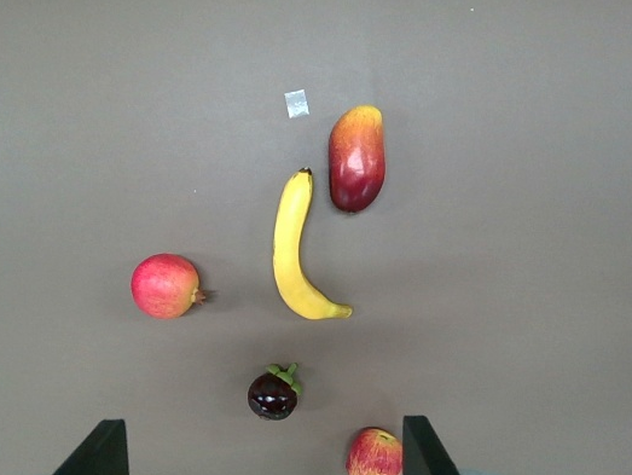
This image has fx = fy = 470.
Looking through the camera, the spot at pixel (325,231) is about 58cm away.
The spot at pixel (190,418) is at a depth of 61cm.
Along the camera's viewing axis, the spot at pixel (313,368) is 60cm out.
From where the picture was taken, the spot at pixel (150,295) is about 52cm away.
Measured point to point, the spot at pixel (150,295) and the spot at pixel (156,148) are 18cm apart.
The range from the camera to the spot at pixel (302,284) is 56cm.
